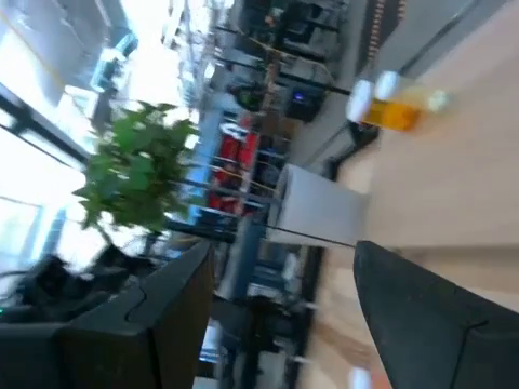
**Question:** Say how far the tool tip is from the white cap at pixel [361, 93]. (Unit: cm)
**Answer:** 32.9 cm

